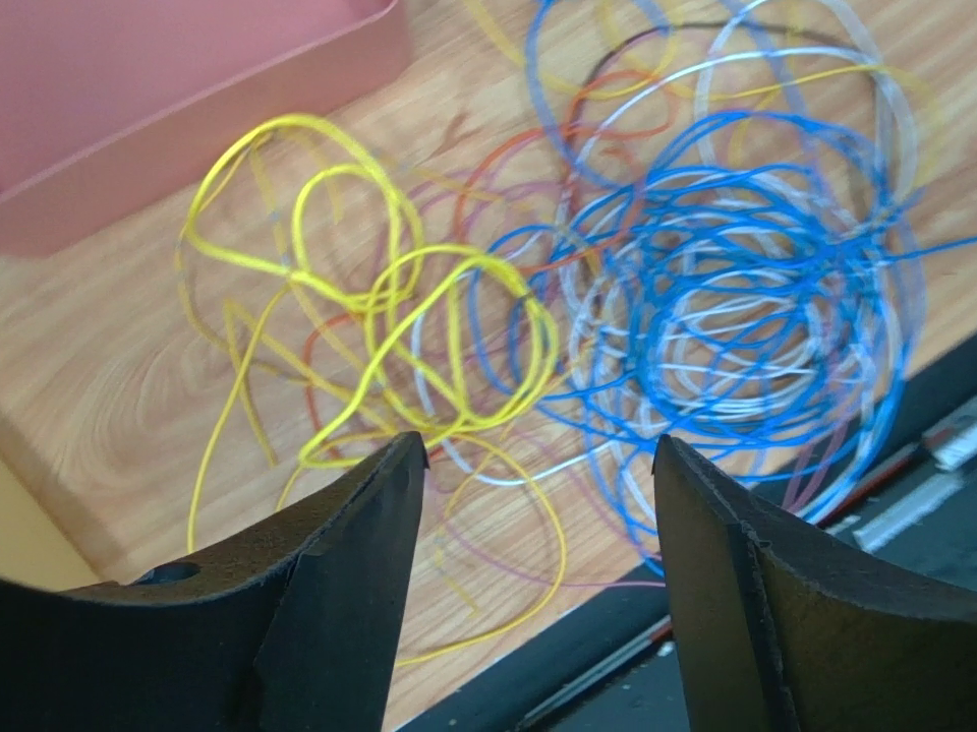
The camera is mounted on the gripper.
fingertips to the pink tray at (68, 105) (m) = 0.246
